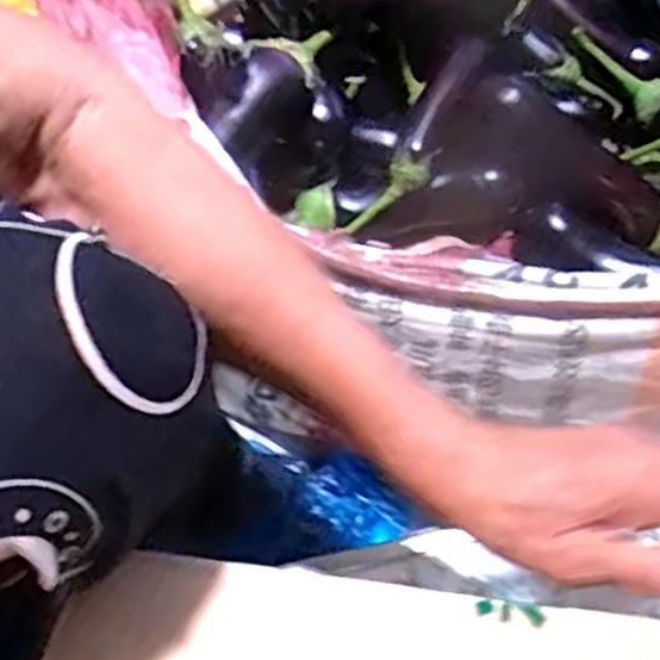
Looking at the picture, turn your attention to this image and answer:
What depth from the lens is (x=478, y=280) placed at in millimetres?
435

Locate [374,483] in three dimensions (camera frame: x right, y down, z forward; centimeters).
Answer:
(3.2, 10.7, 59.1)

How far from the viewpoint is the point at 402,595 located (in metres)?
0.289

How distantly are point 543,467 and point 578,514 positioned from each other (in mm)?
23

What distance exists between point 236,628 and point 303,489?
0.319 metres

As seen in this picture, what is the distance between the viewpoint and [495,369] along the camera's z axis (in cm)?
45.5

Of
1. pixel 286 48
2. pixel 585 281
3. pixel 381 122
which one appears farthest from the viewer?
pixel 381 122

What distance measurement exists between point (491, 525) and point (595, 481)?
1.79 inches

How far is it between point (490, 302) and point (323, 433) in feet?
0.675

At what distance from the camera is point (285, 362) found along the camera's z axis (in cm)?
34.7

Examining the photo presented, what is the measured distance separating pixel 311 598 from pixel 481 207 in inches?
19.33

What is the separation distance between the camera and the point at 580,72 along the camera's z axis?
29.03 inches

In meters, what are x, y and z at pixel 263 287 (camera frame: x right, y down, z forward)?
(-0.026, -0.017, 0.334)

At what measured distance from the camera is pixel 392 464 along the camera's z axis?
34.9 centimetres

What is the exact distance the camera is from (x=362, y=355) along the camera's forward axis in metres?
0.342

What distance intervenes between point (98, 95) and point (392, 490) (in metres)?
0.360

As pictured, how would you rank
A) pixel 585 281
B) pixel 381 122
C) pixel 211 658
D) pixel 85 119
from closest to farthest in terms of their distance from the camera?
pixel 211 658 < pixel 85 119 < pixel 585 281 < pixel 381 122

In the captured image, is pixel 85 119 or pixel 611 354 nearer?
pixel 85 119

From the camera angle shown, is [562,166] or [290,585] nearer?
[290,585]

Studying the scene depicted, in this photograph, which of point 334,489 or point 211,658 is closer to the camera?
point 211,658

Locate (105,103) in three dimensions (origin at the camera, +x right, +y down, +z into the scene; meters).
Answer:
(-0.082, -0.083, 0.315)

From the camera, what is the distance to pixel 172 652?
284mm

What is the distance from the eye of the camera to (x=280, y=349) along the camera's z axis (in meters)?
0.345
